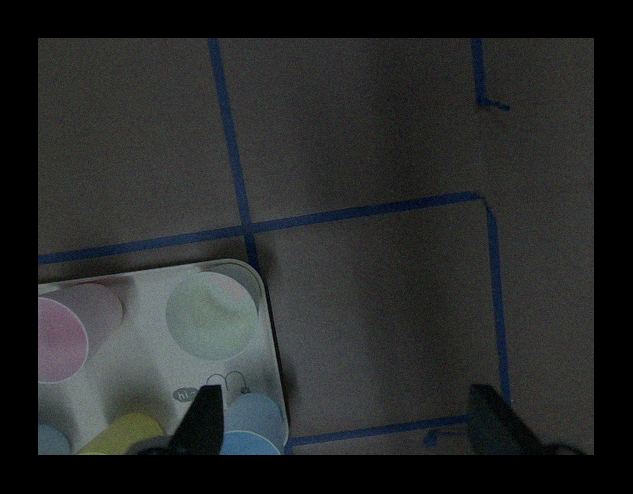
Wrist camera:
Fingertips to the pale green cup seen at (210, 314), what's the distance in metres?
0.271 m
